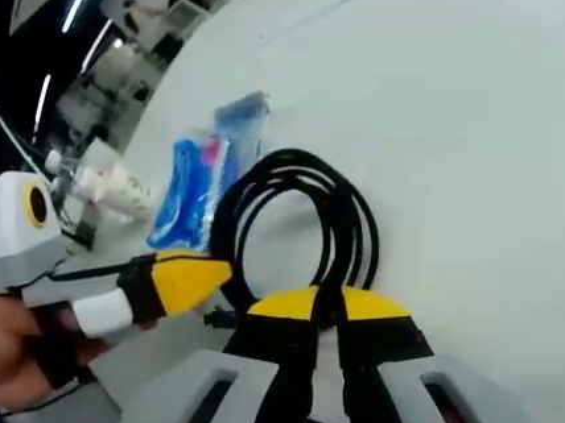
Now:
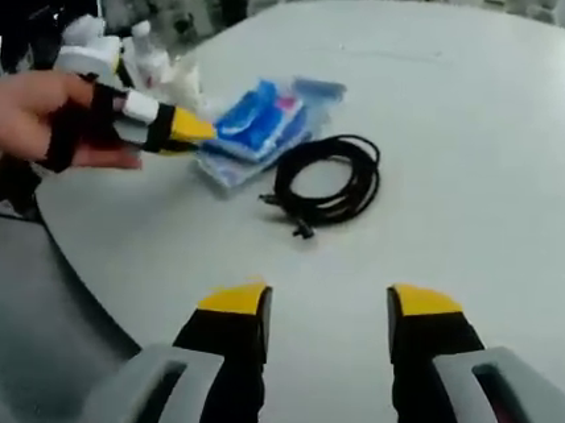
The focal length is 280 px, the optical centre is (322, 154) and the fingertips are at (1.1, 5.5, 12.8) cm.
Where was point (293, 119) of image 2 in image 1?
[224, 169]
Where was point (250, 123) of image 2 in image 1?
[179, 207]
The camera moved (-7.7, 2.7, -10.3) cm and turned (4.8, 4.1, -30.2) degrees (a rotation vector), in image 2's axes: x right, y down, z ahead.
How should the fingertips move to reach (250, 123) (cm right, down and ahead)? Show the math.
In image 1: (179, 207)
Lens distortion: too large to triangulate
Estimated depth ≈ 32.8 cm
Right of the camera ≈ -8.7 cm
Down from the camera ≈ -3.8 cm
From the fingertips = (right, down, depth) − fingertips = (-8.7, -3.8, 32.8) − (1.1, 5.5, 12.8) = (-9.8, -9.3, 20.0) cm
Would closing now pinch that exact spot? no
